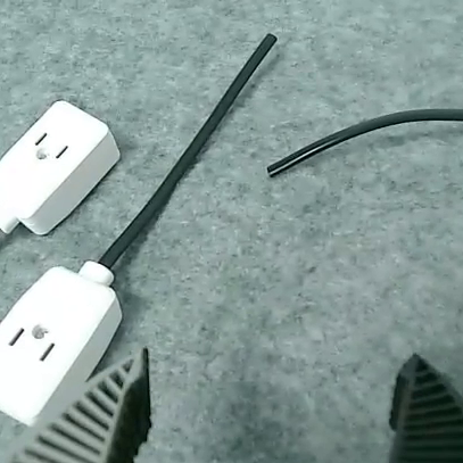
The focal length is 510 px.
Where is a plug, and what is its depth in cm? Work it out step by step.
Pixel: (49, 171)
Edge pixels: (16, 143), (79, 202)
Size in the image = √((79 - 16)² + (202 - 143)²) = 86 px
Real size ≈ 3.3 cm
Distance from the camera = focal length · real size / size in the image = 510 · 3.3 / 86 = 19.6 cm
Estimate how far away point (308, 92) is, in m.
0.220
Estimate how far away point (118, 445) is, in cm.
9.3
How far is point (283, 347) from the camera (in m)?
0.171
